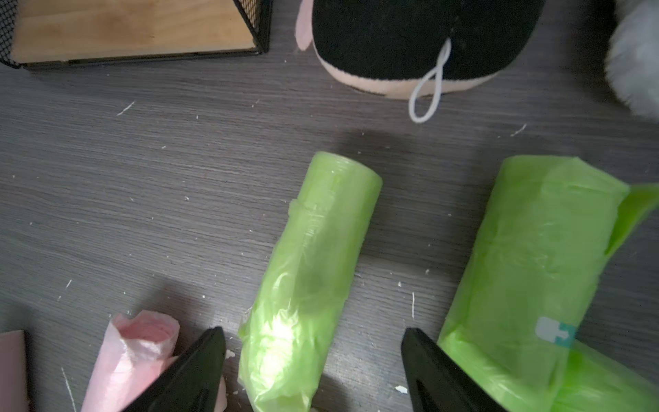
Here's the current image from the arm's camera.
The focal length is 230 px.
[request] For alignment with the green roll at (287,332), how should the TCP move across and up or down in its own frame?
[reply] left 18 mm, down 31 mm
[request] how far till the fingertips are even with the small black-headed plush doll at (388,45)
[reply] 66 mm
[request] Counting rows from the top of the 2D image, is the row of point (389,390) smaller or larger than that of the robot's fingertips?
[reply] larger
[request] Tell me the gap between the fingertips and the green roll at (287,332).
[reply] 45 mm
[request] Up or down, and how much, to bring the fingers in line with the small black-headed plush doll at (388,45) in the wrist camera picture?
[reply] up 103 mm
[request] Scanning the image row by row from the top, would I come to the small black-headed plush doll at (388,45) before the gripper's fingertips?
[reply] yes
